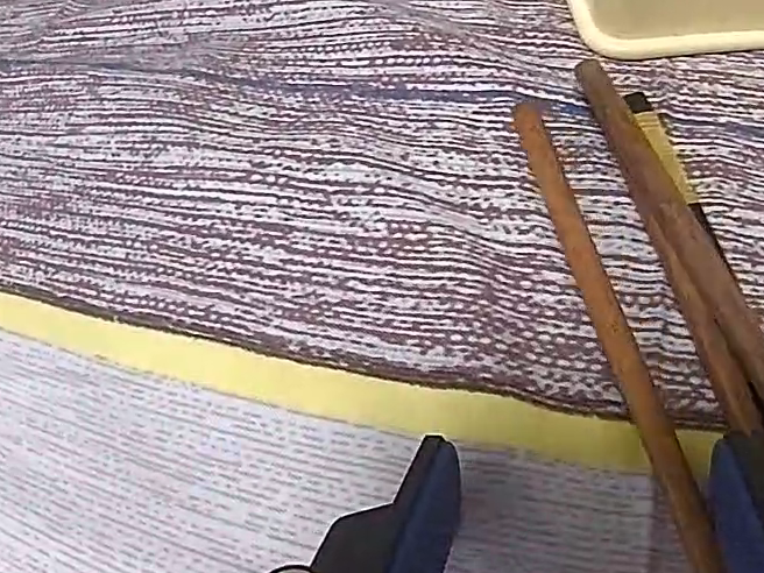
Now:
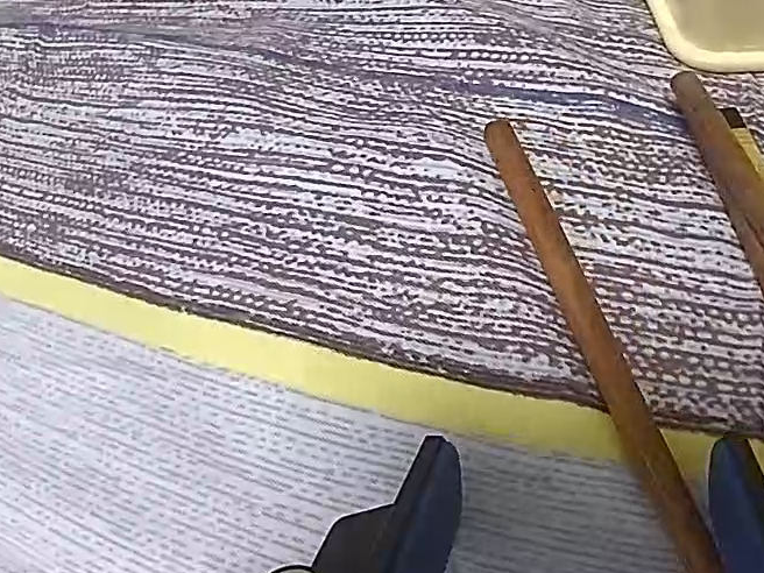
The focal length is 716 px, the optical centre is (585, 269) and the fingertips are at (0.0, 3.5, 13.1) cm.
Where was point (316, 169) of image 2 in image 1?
[237, 180]
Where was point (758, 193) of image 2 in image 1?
[657, 175]
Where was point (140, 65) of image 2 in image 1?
[84, 94]
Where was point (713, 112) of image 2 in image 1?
[614, 97]
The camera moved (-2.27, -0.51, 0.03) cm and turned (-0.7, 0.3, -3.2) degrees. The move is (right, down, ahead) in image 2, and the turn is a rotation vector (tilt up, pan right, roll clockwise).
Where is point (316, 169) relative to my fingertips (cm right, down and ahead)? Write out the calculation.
Match in image 1: (237, 180)
Lens distortion: too large to triangulate
Depth ≈ 16.7 cm
Right of the camera ≈ -6.7 cm
Down from the camera ≈ -2.5 cm
From the fingertips = (right, down, depth) - fingertips = (-6.7, -2.5, 16.7) - (0.0, 3.5, 13.1) = (-6.7, -6.0, 3.6) cm
Between the fingers? no
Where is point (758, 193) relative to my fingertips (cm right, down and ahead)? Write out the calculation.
Match in image 1: (657, 175)
Lens distortion: small
Corrected for the turn = (657, 175) rotated by (0.7, -0.3, 3.2) degrees = (659, 170)
Parallax in x = 659 - 758 = -99 px
Pixels from centre = 659 - 585 = 74 px
Depth = (focal length * move right - pixels from centre * move ahead) / parallax = (716 * (-2.27) - 74 * 0.03) / (-99) = (-1625.32 - 2.22) / (-99) = -1627.54 / (-99) = 16.4 cm
Right of the camera = (x - centre x) * depth / focal length = (758 - 585) * 16.4 / 716 = 4.0 cm
Down from the camera = (y - centre y) * depth / focal length = (193 - 269) * 16.4 / 716 = -1.7 cm
From the fingertips = (right, down, depth) - fingertips = (4.0, -1.7, 16.4) - (0.0, 3.5, 13.1) = (4.0, -5.2, 3.3) cm
Between the fingers? no
